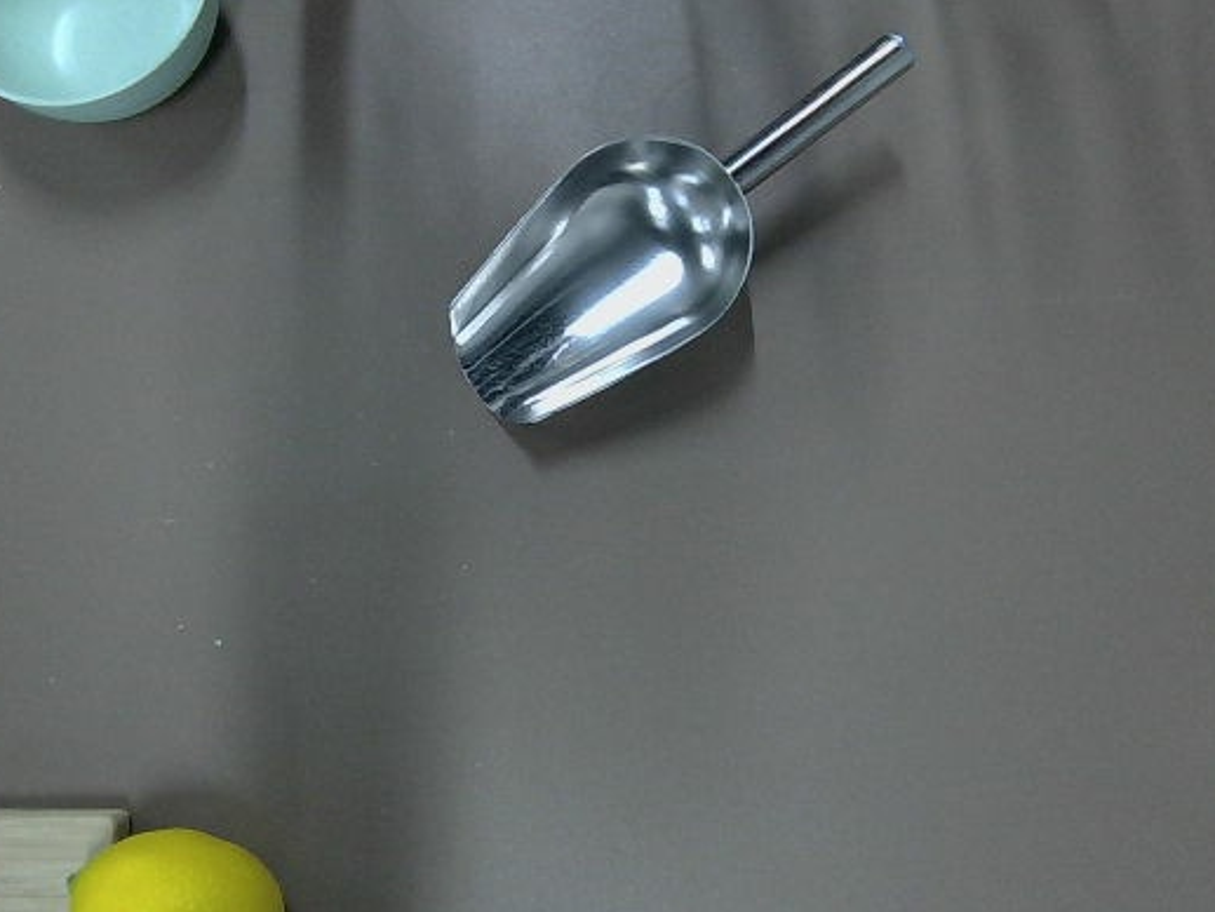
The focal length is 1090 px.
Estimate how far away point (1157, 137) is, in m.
0.505
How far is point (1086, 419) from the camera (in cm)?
48.3
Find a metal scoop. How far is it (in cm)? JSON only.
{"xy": [628, 259], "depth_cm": 49.1}
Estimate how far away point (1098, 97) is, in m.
0.511
